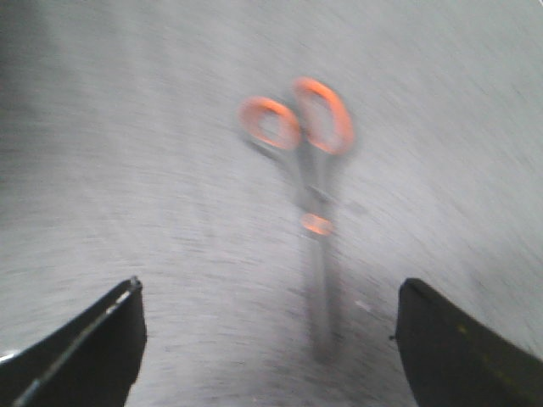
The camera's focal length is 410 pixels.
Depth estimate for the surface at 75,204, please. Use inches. 10.5 inches
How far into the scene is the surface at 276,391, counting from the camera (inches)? 8.7 inches
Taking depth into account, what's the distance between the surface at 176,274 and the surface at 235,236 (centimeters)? 4.1 centimeters
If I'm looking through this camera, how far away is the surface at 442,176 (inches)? 11.0 inches
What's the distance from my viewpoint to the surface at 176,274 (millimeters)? 248 millimeters
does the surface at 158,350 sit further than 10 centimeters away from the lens yes
